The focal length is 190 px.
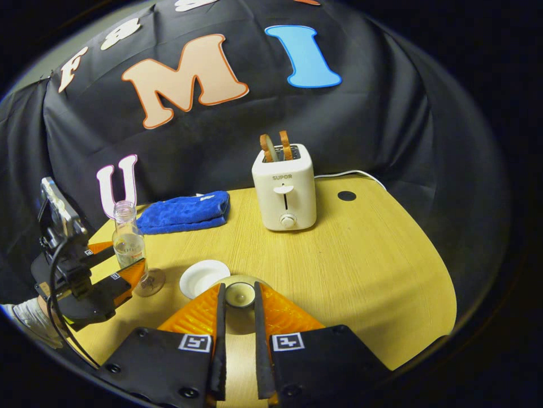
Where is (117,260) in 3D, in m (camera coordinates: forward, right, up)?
(0.379, -0.460, -0.199)

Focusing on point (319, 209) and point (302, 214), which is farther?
point (319, 209)

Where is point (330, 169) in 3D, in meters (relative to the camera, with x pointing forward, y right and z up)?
(0.598, 0.207, 0.135)

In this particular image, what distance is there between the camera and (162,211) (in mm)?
545

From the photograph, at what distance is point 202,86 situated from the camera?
44.3 cm

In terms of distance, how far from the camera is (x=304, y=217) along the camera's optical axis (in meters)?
0.39

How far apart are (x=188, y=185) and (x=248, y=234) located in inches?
15.95

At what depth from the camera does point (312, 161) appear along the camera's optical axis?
1.932 feet

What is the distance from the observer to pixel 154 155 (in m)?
0.58

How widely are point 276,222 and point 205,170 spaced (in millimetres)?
399

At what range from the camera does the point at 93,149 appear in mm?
504

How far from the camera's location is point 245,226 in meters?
0.47

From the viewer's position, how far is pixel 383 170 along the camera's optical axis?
0.56 meters

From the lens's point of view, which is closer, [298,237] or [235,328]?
[235,328]

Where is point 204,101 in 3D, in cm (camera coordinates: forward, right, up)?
(48.1, -20.1, 38.6)

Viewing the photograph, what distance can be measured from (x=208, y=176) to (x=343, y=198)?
481 millimetres

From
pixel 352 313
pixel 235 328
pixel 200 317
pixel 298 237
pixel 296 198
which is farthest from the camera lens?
pixel 298 237

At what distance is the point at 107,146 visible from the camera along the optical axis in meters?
0.52

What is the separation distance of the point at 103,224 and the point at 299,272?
0.90 m

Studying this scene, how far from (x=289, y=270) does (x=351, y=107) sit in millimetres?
553

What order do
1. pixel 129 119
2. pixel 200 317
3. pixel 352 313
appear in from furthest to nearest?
pixel 129 119 → pixel 352 313 → pixel 200 317

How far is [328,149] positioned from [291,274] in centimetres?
45.4
